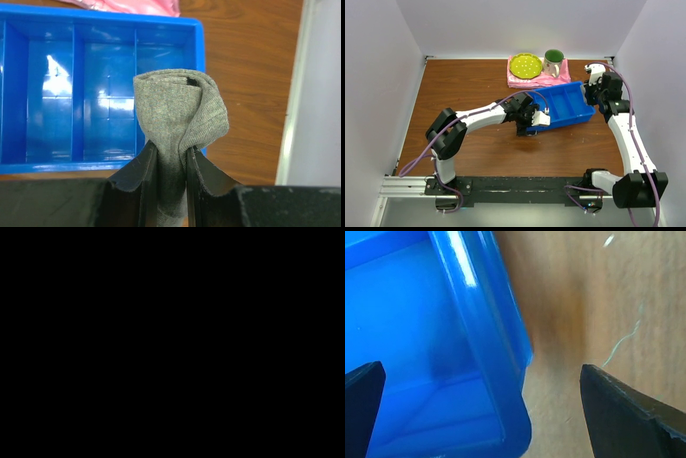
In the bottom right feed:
Q: Measure the gap from the fingertips to the bin at (467, 268). I need it in inches.
A: 2 inches
